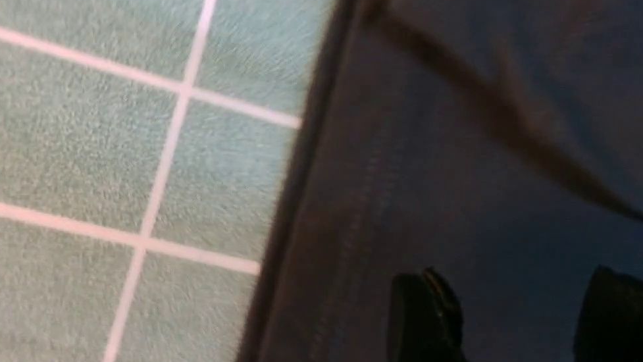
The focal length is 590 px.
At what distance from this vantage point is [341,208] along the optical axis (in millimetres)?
150

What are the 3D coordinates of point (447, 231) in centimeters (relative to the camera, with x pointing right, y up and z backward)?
(3.3, -1.3, -15.8)

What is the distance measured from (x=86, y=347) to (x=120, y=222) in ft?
0.104

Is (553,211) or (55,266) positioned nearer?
(55,266)

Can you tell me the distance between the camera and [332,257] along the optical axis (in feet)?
0.500

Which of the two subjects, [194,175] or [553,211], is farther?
[553,211]

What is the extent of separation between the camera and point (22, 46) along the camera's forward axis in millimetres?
127

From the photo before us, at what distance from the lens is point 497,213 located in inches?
6.37

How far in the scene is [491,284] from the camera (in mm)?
166

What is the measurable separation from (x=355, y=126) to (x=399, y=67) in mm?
18

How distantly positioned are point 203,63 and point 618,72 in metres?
0.111

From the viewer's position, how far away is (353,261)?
0.154 m

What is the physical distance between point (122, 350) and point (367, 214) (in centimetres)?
6.9

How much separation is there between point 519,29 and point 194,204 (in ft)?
0.306

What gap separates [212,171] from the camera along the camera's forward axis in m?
0.143

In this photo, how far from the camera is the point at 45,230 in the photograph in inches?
5.29

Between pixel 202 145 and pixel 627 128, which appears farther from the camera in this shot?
pixel 627 128

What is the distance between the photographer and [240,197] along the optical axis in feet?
0.478

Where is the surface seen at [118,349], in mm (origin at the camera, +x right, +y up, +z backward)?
(-50, -41, -144)

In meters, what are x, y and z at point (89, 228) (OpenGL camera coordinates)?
(-0.054, -0.011, -0.137)

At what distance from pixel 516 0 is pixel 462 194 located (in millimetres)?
51
